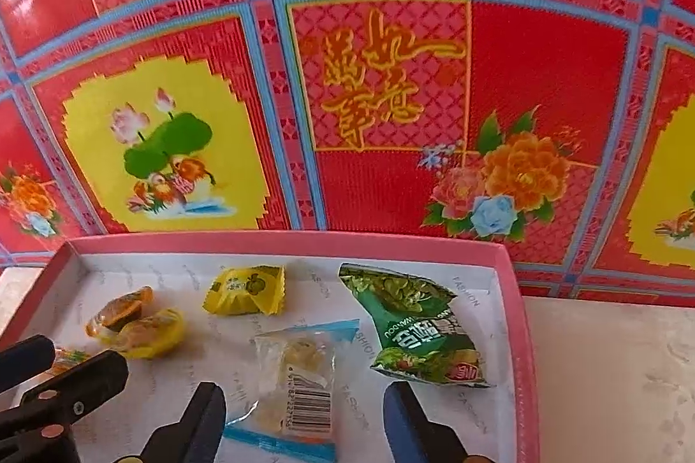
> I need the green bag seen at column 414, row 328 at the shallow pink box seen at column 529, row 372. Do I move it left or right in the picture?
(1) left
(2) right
2
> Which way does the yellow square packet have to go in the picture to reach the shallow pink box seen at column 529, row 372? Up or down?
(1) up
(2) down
2
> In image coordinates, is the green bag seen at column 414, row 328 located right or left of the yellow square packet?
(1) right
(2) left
1
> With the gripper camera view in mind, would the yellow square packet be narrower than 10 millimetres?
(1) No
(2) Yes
1
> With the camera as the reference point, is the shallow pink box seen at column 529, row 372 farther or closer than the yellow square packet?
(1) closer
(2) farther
1
